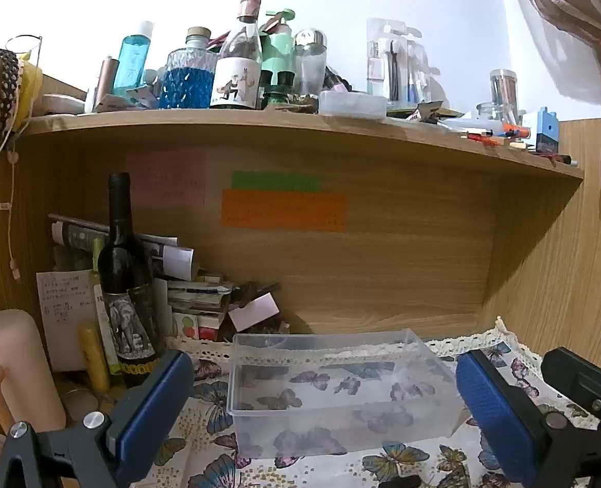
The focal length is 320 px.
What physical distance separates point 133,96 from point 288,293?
0.391m

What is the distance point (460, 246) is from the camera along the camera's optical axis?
55.6cm

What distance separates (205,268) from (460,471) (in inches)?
18.62

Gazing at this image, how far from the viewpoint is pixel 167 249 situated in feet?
1.257

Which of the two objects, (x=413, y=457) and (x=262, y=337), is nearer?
(x=413, y=457)

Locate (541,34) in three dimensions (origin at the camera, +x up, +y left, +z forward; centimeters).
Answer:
(44.4, -47.2, 39.4)

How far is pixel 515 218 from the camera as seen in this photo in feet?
1.615

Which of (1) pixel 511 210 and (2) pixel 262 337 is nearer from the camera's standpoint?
(2) pixel 262 337

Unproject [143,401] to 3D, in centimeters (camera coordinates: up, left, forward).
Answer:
(-4.4, 4.6, 7.5)

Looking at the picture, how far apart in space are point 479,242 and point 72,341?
2.374 feet

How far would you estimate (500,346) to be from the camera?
1.582ft

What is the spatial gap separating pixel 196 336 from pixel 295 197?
26.4cm

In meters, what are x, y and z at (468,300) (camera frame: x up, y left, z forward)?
(-0.114, -0.345, 0.581)

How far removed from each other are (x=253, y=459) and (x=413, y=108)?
1.366 ft

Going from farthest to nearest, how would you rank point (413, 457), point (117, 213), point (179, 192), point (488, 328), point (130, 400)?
point (488, 328), point (179, 192), point (117, 213), point (413, 457), point (130, 400)

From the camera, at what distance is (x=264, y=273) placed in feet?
1.740

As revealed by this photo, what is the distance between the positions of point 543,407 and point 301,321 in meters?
0.432

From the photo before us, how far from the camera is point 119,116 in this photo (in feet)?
0.861

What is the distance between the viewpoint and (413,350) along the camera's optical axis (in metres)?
0.413

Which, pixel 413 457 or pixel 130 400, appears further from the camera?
pixel 413 457

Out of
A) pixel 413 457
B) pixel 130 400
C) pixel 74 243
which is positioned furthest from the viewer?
pixel 74 243

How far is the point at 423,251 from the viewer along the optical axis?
552mm

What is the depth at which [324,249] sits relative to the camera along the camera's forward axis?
533mm
